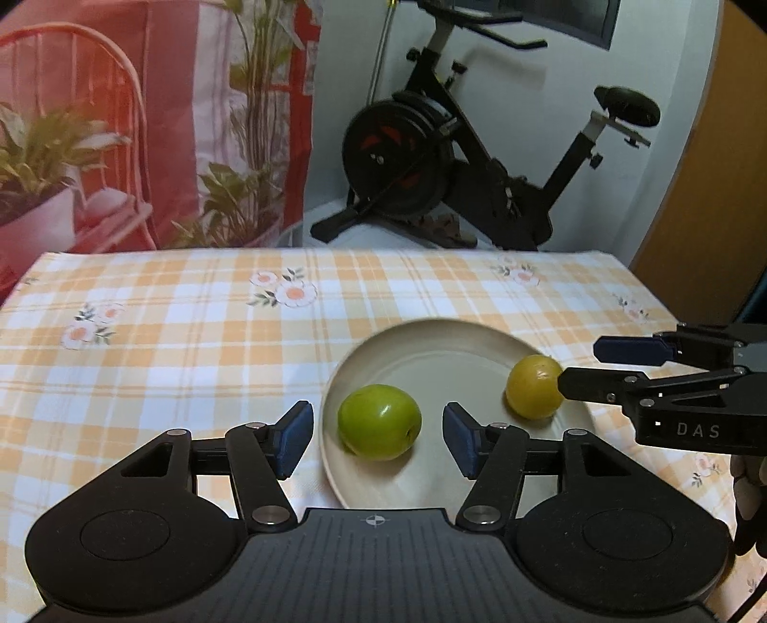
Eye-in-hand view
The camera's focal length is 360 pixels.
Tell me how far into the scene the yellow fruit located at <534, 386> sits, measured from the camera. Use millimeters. 229
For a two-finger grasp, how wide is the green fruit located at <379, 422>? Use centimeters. 4.9
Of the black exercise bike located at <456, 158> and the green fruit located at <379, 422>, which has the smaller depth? green fruit
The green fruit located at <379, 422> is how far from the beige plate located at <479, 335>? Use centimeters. 13.2
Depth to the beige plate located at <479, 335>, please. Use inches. 11.1
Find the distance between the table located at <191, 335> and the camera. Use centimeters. 26.5
